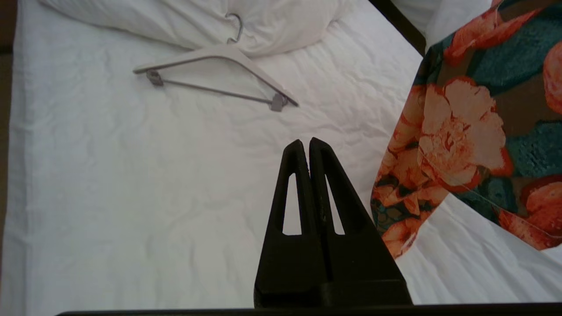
The surface at (x=39, y=193) appears at a camera distance of 552 mm.
Relative to the camera, the surface at (x=37, y=131) sits at a depth of 620 mm.
The surface at (x=513, y=285) appears at a camera distance of 560 mm.
The depth of the surface at (x=446, y=259) is 575 mm.
The camera is separated from the surface at (x=41, y=33) by 779 mm.
The photo places the surface at (x=82, y=169) at a depth of 589 mm.
